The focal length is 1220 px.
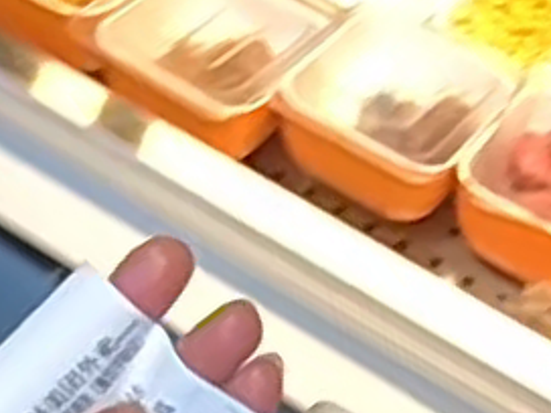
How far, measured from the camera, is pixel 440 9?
1.054 m

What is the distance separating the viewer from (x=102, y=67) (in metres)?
0.953

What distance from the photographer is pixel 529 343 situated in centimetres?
72.5

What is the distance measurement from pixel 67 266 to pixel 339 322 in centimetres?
17.6

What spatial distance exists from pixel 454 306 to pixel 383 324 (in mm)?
52

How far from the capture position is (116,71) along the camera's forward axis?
3.108ft

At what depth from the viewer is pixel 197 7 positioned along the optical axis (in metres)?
1.040

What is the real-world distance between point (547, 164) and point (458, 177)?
2.97 inches

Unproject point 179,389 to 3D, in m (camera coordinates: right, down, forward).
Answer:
(-0.024, 0.047, 0.318)

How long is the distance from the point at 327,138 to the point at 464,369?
254 millimetres

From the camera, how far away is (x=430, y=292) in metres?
0.755

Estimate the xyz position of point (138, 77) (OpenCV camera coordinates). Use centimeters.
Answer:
(-10.3, -9.8, 93.5)

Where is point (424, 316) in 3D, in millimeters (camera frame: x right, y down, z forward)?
(91, 67, 739)

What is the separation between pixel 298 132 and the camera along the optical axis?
916 millimetres

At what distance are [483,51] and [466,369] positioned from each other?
0.360 meters

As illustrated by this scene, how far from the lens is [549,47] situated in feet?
3.428

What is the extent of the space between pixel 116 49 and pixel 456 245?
0.301m

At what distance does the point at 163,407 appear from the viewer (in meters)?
0.324
